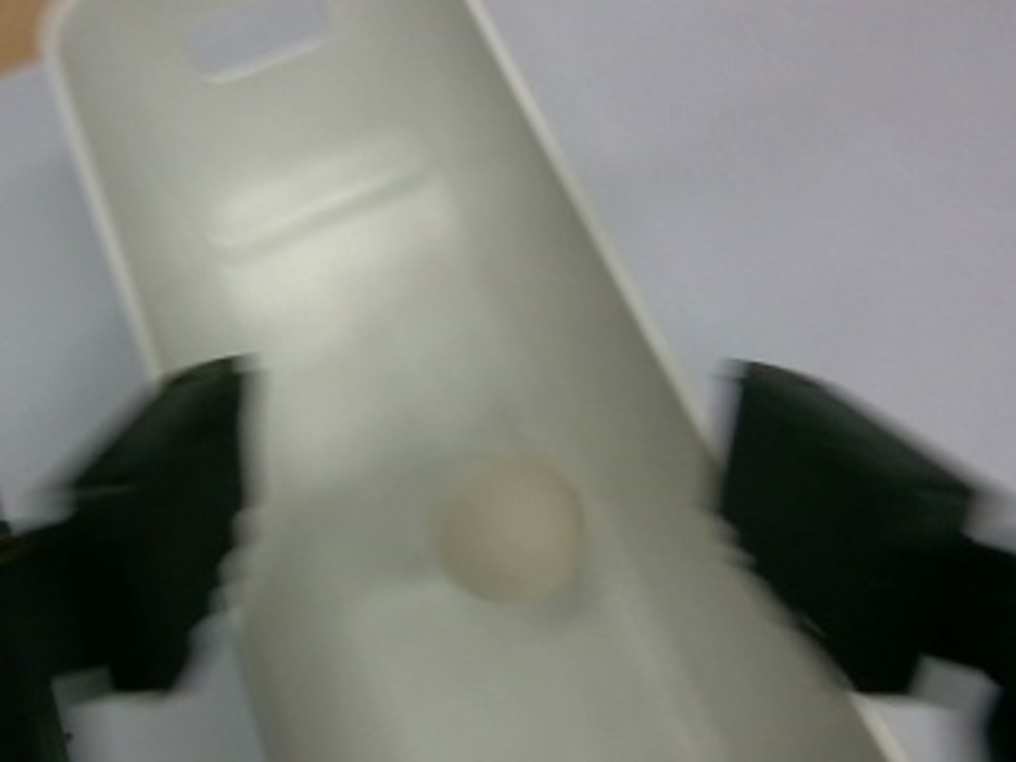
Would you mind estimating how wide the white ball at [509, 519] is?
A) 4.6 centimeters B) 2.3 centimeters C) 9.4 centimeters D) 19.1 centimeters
A) 4.6 centimeters
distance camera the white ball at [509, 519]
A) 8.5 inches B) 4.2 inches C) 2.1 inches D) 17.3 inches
A) 8.5 inches
